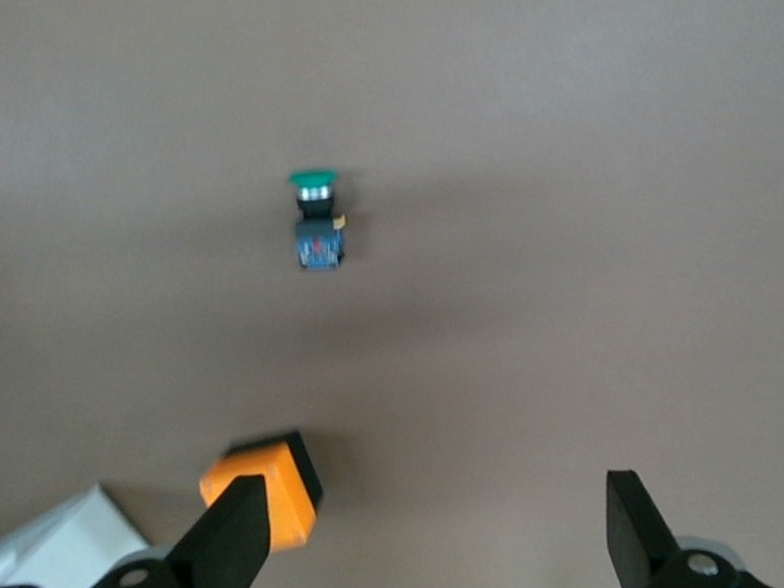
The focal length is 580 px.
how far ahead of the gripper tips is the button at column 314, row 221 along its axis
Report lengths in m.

0.321 meters

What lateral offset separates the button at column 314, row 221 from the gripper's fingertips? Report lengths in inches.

Left: 4.7 inches

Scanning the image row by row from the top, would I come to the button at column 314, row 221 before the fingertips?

Yes

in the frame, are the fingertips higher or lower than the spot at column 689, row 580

Higher

